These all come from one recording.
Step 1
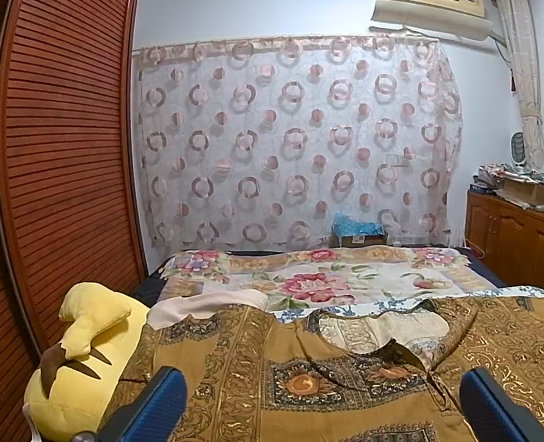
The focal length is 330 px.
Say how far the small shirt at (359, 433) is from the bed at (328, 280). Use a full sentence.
The distance from the small shirt at (359, 433) to the bed at (328, 280) is 1.04 m.
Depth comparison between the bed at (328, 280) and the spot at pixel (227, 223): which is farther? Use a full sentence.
Seen from the camera, of the bed at (328, 280) and the spot at pixel (227, 223) the further one is the spot at pixel (227, 223).
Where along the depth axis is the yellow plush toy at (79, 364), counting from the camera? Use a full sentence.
The camera is separated from the yellow plush toy at (79, 364) by 0.46 m.
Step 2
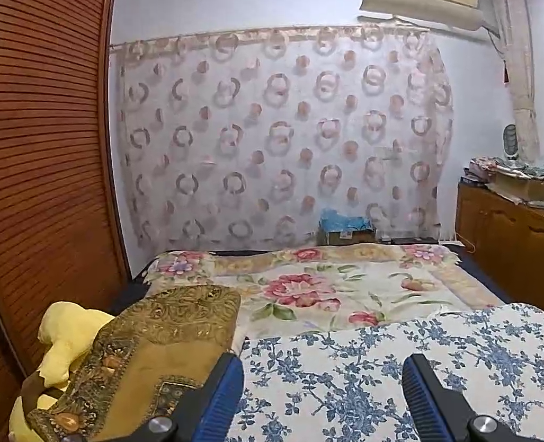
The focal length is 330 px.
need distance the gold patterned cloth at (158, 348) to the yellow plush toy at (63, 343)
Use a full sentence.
Taking depth into account, the gold patterned cloth at (158, 348) and the yellow plush toy at (63, 343) are 0.31 m apart.
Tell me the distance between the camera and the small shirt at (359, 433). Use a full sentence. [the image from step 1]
In camera coordinates, the small shirt at (359, 433) has a depth of 0.23 m.
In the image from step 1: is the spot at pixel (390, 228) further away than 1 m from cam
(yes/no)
Yes.
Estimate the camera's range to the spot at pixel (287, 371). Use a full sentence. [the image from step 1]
The estimated depth of the spot at pixel (287, 371) from the camera is 0.34 m.
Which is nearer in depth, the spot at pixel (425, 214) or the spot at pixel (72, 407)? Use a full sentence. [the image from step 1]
The spot at pixel (425, 214) and the spot at pixel (72, 407) differ in depth, and the closer of them is the spot at pixel (72, 407).
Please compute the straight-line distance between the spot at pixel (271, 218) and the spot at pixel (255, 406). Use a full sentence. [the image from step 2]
The Euclidean distance from the spot at pixel (271, 218) to the spot at pixel (255, 406) measures 1.87 m.
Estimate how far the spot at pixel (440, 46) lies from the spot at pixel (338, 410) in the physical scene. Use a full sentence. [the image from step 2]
The segment joining the spot at pixel (338, 410) and the spot at pixel (440, 46) has a length of 2.39 m.
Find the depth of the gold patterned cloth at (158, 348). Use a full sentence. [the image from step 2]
Relative to the camera, the gold patterned cloth at (158, 348) sits at a depth of 0.36 m.
